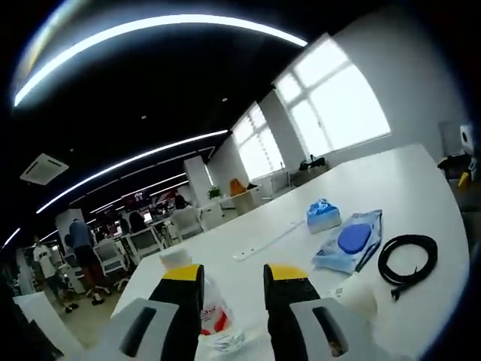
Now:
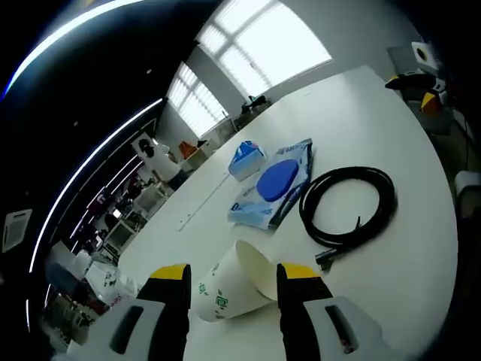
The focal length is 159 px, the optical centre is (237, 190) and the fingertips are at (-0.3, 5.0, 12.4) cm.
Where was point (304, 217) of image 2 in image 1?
[380, 266]
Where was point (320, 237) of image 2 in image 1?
[391, 278]
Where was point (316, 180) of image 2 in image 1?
[387, 242]
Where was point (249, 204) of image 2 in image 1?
[332, 253]
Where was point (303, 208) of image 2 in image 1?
[380, 260]
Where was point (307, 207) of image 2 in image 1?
[382, 260]
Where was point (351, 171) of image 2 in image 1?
[411, 237]
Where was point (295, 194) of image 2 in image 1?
[372, 250]
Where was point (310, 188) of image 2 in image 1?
[384, 247]
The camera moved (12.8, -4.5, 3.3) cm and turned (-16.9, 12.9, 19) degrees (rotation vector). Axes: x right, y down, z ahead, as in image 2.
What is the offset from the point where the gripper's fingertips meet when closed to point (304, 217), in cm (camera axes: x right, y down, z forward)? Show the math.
Same point in image 1: (380, 266)
Lens distortion: too large to triangulate
Estimated depth ≈ 19.2 cm
Right of the camera ≈ 8.8 cm
Down from the camera ≈ 3.5 cm
From the fingertips = (right, down, depth) − fingertips = (8.8, 3.5, 19.2) − (-0.3, 5.0, 12.4) = (9.1, -1.5, 6.8) cm
Is that point where the fingertips would close? no
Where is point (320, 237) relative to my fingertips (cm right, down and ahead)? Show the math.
Same point in image 1: (391, 278)
Lens distortion: too large to triangulate
Estimated depth ≈ 15.4 cm
Right of the camera ≈ 9.3 cm
Down from the camera ≈ 5.2 cm
From the fingertips = (right, down, depth) − fingertips = (9.3, 5.2, 15.4) − (-0.3, 5.0, 12.4) = (9.6, 0.2, 3.0) cm
Is that point where the fingertips would close? no
